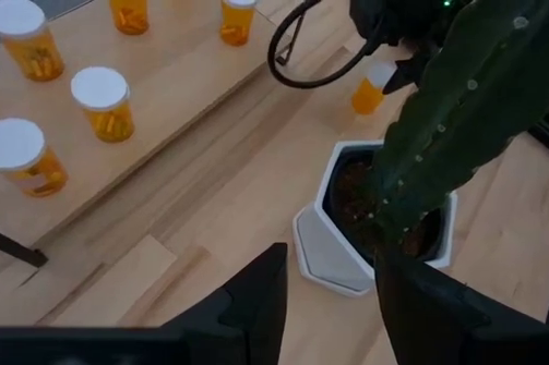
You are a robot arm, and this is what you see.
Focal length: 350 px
Query: When adding a border on one side to centre the cactus, which side gets the border, right or left?
Result: right
Query: In 'from the camera, the cactus is on the ___ of the white cap near (9, 145)', which option is incorrect, right or left?
Result: left
